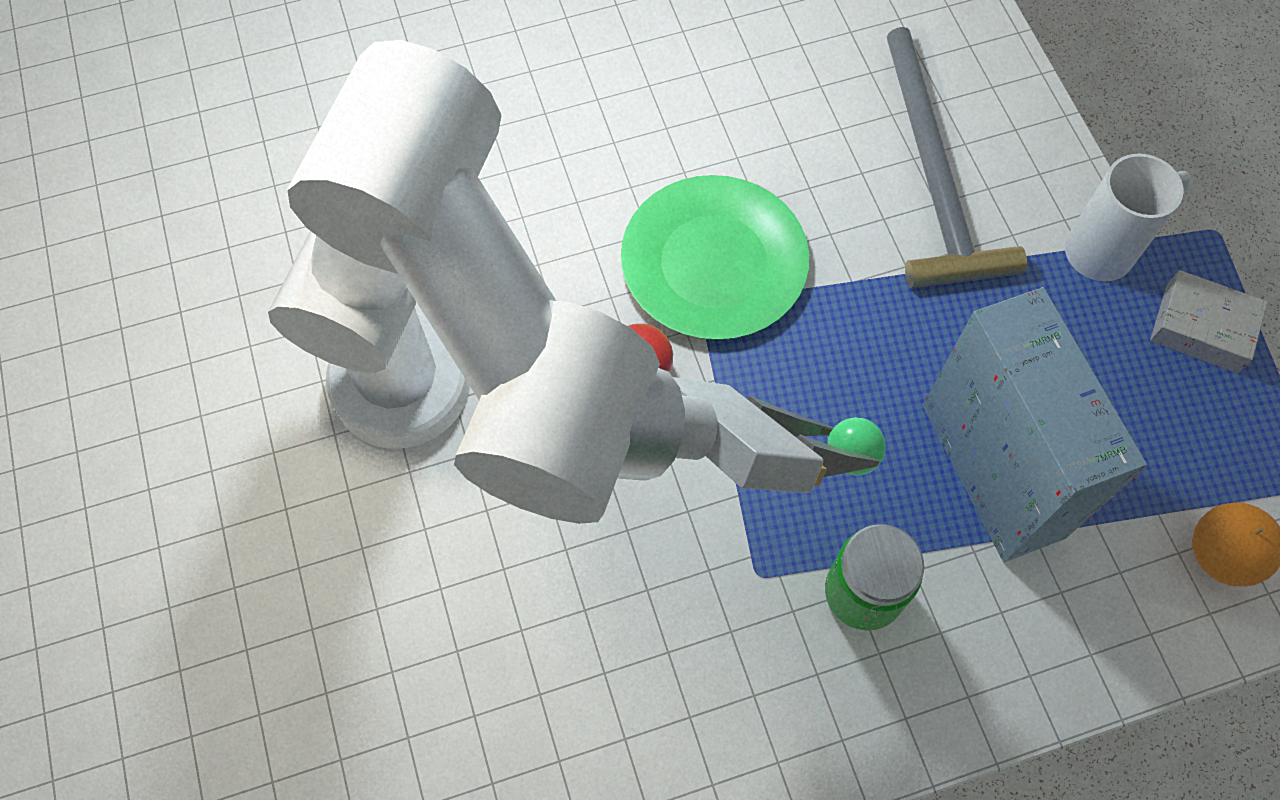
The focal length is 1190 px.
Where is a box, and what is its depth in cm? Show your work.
Pixel: (1209, 321)
Opposite edges: (1161, 304), (1257, 339)
Span in pixels = sqrt((1257 - 1161)^2 + (339 - 304)^2) = 102 px
Real span ≈ 8.9 cm
Depth = focal length * real span / span in pixels = 1190 * 8.9 / 102 = 103.8 cm
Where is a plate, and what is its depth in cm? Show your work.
Pixel: (715, 257)
Opposite edges: (621, 257), (808, 257)
Span in pixels = 808 - 621 = 187 px
Real span ≈ 17.9 cm
Depth = focal length * real span / span in pixels = 1190 * 17.9 / 187 = 113.9 cm
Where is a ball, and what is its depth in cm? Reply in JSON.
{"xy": [859, 440], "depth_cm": 86.6}
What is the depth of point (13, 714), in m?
0.990
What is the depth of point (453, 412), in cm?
107.6
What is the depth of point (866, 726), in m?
0.985
